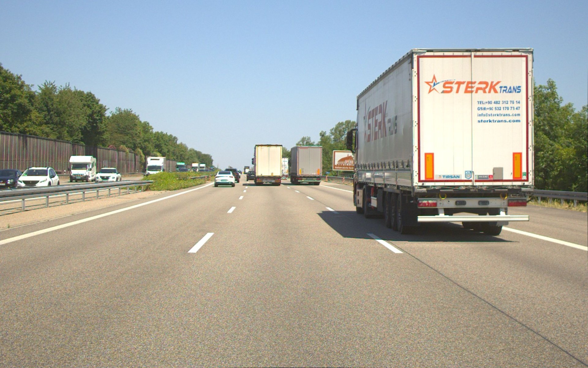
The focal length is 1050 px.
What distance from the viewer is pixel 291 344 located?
9094 mm

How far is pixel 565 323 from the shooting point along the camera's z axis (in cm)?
1046

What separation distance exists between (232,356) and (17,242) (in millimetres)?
13514

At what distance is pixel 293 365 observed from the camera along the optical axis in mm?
8140

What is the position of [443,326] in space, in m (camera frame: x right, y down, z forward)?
(1.48, 1.42, 10.29)

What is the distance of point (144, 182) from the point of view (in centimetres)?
6452

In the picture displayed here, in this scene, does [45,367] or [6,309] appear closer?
[45,367]

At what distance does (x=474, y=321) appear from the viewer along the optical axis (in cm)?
1057

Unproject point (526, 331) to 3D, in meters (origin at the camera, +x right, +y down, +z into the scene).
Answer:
(2.26, 1.44, 10.11)

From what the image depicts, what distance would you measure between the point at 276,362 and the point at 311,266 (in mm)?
8266

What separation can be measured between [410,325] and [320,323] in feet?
2.89

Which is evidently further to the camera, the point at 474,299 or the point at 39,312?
the point at 474,299

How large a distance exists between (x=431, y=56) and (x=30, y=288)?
1044cm

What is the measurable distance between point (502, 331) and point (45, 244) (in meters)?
12.8

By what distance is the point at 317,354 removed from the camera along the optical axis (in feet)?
28.4

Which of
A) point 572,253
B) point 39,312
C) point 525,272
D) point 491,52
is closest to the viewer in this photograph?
point 39,312

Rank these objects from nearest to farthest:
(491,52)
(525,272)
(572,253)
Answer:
(525,272)
(572,253)
(491,52)

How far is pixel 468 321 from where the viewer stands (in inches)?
419

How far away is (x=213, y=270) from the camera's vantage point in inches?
613

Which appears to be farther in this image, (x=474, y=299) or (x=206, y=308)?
(x=474, y=299)

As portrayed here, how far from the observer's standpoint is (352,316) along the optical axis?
1085 centimetres

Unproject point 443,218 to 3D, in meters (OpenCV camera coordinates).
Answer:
(3.37, 0.84, 23.40)

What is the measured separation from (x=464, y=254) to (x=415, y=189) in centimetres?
471
